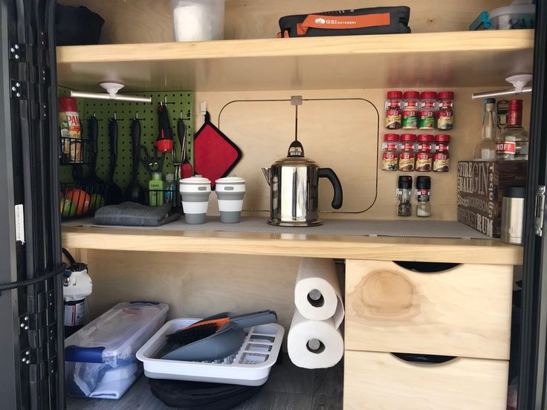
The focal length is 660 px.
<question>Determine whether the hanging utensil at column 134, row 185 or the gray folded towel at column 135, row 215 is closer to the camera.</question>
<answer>The gray folded towel</answer>
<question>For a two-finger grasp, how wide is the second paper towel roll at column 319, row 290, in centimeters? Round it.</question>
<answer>11 centimeters</answer>
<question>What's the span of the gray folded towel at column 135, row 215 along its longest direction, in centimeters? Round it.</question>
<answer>22 centimeters</answer>
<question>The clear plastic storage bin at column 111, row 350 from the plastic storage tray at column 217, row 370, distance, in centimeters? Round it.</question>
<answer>29 centimeters</answer>
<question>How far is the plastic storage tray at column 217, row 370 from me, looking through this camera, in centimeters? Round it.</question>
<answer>166 centimeters</answer>
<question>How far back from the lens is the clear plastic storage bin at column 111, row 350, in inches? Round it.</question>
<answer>67 inches</answer>
